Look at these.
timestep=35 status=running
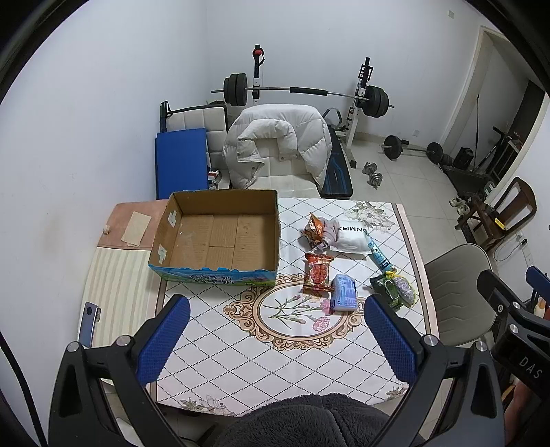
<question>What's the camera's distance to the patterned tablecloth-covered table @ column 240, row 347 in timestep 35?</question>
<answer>roughly 46.1cm</answer>
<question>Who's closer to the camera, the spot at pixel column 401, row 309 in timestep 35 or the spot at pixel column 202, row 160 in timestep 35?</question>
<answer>the spot at pixel column 401, row 309 in timestep 35</answer>
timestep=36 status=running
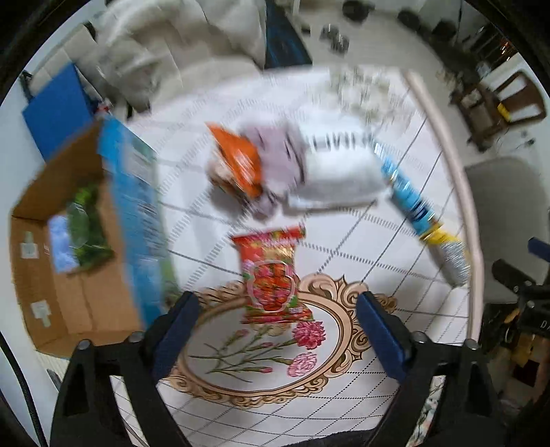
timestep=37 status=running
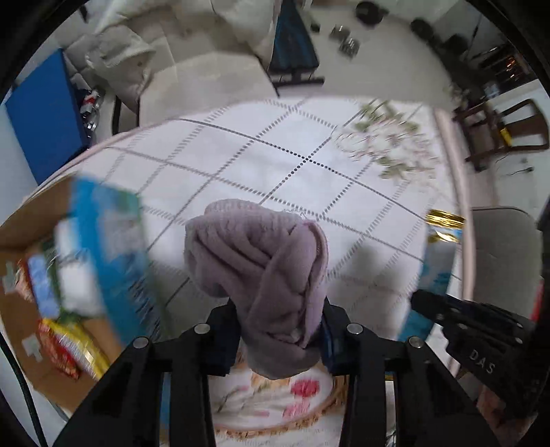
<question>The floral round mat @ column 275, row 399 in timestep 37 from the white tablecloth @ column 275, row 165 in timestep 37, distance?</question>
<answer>roughly 30.9cm</answer>
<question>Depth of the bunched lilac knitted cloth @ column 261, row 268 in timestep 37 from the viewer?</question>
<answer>roughly 8.9cm</answer>
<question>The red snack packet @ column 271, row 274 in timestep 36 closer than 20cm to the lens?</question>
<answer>no</answer>
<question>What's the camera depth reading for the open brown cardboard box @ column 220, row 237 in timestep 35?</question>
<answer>roughly 62.0cm</answer>
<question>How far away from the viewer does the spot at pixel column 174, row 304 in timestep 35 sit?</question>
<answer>roughly 10.0cm</answer>
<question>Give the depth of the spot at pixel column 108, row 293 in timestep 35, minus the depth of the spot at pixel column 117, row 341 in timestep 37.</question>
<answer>39.6cm</answer>
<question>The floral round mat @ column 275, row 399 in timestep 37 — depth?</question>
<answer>roughly 23.1cm</answer>
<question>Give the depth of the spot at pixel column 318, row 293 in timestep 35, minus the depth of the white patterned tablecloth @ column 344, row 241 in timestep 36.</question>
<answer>29.4cm</answer>
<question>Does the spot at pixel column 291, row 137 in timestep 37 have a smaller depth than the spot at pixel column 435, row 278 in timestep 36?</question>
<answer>yes</answer>
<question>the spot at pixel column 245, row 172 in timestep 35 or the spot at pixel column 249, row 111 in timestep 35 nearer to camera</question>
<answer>the spot at pixel column 249, row 111 in timestep 35</answer>
